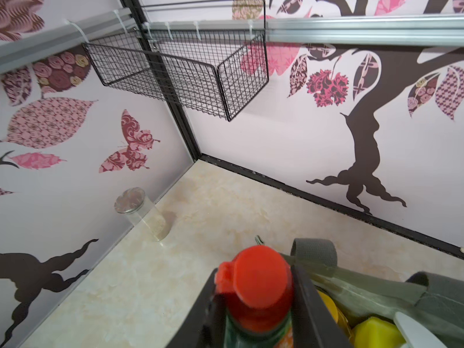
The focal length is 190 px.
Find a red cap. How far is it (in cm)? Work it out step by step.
Location: (253, 282)
Opposite edges: (228, 309), (289, 267)
Size in the image = √((289 − 228)² + (309 − 267)²) = 74 px
Physical size ≈ 2.8 cm
Depth = focal length × physical size ÷ size in the image = 190 × 2.8 ÷ 74 = 7.2 cm
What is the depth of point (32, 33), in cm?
36.5
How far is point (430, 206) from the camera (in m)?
0.46
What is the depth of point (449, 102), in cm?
32.5
